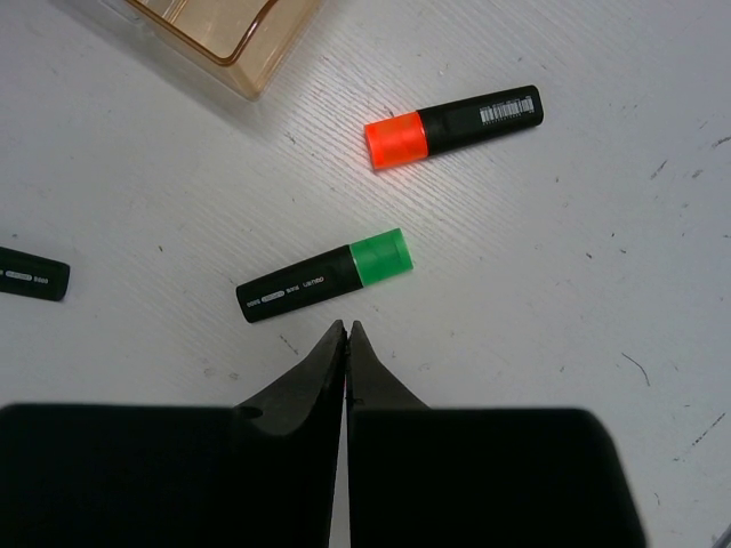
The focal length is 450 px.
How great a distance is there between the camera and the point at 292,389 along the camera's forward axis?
0.290 feet

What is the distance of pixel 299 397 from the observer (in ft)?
0.276

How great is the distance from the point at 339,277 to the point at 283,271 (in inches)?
1.32

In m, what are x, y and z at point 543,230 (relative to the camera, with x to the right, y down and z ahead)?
(0.109, -0.031, 0.275)

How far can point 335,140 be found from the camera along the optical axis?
0.268m

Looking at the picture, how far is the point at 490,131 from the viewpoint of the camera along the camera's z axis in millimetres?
259

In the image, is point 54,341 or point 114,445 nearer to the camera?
point 114,445

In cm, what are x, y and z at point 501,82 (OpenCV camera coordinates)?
(8.2, -11.9, 26.8)

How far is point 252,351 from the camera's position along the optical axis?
27.7 centimetres

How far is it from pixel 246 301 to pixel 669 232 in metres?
0.265

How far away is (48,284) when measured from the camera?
260 mm

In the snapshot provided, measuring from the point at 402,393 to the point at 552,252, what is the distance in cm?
22.1

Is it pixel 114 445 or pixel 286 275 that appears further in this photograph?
pixel 286 275

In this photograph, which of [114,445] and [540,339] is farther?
[540,339]

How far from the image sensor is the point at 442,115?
0.834 feet

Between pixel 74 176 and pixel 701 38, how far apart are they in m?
0.387

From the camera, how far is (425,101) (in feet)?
0.878
